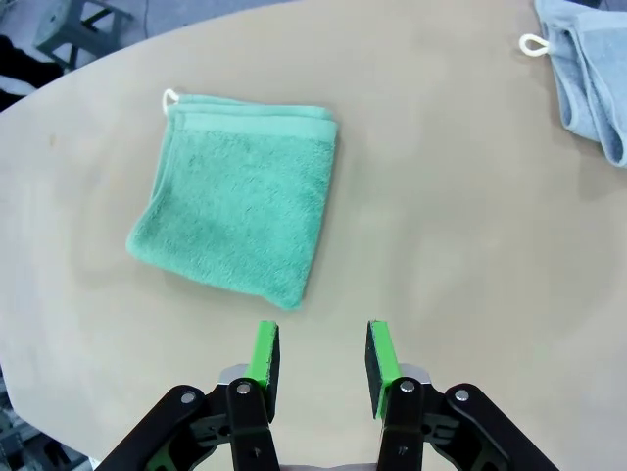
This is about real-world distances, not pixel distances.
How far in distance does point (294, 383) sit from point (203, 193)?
0.209 metres

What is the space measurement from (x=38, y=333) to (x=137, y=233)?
1.110 feet

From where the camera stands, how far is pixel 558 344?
0.272 m

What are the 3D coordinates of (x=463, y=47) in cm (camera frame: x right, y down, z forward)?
(14.1, -18.6, 28.1)

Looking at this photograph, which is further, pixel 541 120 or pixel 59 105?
pixel 59 105

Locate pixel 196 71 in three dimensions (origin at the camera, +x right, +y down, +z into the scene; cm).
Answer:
(-13.1, -18.9, 34.2)

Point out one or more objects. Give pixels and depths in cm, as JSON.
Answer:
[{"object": "grey-blue towel", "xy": [588, 74], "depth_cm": 23.0}, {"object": "white loop tag", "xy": [171, 96], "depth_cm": 34.7}, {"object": "green towel", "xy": [240, 224], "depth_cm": 33.2}]

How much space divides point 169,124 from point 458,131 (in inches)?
11.46

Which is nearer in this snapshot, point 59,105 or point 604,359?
point 604,359

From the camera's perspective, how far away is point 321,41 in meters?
0.311

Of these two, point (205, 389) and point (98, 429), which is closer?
point (205, 389)

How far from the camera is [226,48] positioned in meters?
0.334

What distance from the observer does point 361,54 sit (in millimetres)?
303

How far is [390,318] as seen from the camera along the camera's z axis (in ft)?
1.014

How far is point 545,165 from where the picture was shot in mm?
270

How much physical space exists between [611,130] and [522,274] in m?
0.166

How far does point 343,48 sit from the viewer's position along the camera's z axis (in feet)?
1.006

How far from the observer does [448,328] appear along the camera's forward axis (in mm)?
297
